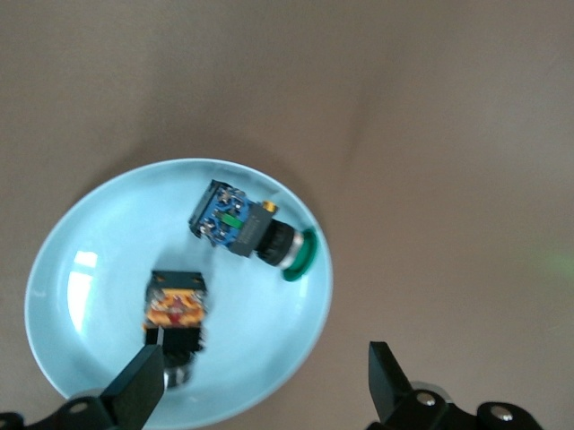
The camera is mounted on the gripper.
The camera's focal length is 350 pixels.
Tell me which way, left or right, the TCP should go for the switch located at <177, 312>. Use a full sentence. The lateral correction needed for the switch located at <177, 312> is to the left.
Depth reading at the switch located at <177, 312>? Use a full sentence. In this image, the depth of the switch located at <177, 312> is roughly 205 mm.
